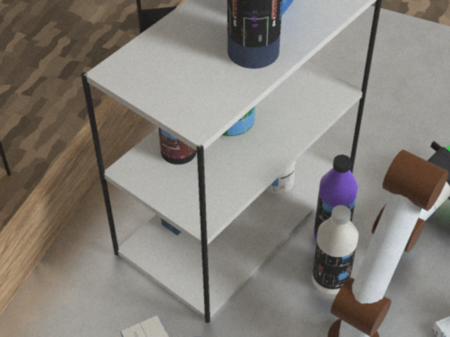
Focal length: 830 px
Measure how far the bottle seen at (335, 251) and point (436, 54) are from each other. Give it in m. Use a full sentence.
The actual distance between the bottle seen at (335, 251) and point (436, 54) is close to 0.71 m.
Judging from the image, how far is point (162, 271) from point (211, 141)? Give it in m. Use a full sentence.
A straight line from point (162, 271) to point (211, 141) would be 0.44 m long.
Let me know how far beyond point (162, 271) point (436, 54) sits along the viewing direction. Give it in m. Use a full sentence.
The offset in depth of point (436, 54) relative to point (162, 271) is 0.39 m.
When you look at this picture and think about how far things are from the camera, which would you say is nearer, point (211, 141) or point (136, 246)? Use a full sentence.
Depth-wise, of point (211, 141) and point (136, 246), the nearer is point (211, 141).
